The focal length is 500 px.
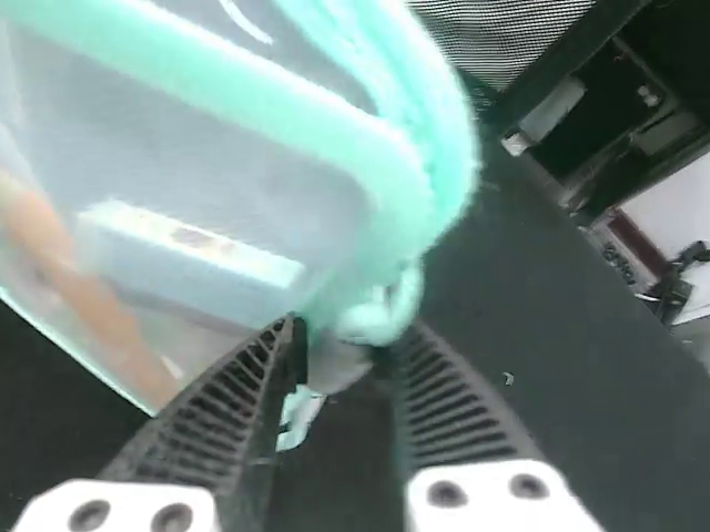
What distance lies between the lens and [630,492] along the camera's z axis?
33.3 centimetres

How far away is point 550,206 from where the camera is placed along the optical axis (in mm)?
416

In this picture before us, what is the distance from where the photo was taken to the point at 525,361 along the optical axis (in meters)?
0.34

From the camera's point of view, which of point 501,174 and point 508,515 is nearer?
point 508,515

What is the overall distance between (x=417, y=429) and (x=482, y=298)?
258 millimetres

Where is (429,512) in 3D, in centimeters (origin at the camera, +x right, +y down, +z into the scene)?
(0.9, 3.6, 7.4)

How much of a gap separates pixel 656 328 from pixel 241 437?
1.361ft

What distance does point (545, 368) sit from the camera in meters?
0.34

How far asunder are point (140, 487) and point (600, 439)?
1.105 ft

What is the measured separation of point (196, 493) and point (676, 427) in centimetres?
40.8

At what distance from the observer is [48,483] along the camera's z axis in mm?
199

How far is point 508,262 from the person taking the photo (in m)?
0.37

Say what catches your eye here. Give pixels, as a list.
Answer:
- eraser (189, 261)

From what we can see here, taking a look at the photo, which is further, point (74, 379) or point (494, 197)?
point (494, 197)

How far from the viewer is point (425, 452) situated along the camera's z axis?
3.54 inches

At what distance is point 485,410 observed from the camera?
9.5 cm

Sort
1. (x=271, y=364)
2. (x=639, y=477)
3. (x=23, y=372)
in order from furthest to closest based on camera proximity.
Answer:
(x=639, y=477), (x=23, y=372), (x=271, y=364)

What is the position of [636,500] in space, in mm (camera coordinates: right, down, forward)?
(180, 156, 333)
